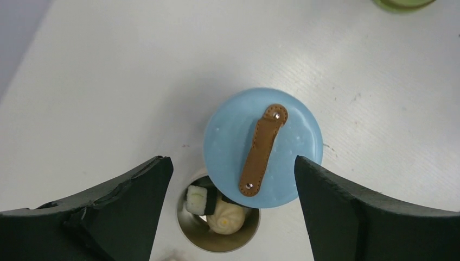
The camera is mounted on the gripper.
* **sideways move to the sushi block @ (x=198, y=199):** left by 0.049 metres
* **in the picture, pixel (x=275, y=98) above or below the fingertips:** above
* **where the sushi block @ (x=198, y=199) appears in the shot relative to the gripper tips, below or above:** below
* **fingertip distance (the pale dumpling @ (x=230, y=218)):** 0.221 metres
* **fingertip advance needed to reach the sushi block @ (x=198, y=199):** 0.064 metres
